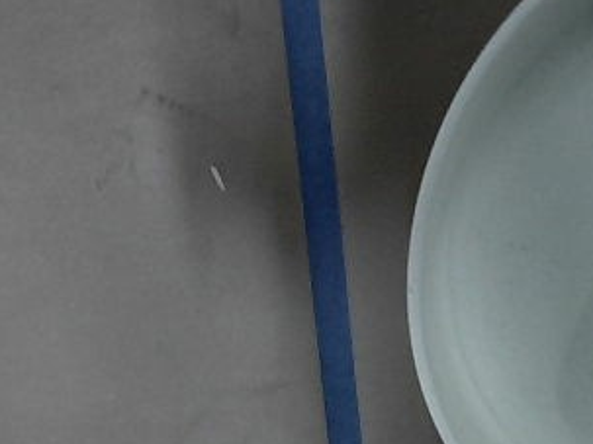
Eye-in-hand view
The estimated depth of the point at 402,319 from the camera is 0.261 m.
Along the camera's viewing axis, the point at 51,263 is 0.257 m out.
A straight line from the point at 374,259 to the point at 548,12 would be 0.082 m long.
